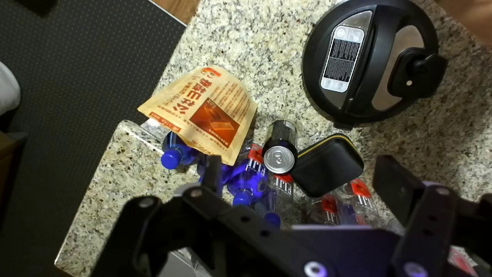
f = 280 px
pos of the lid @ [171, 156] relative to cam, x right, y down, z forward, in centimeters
(-12.8, 2.9, 47.1)

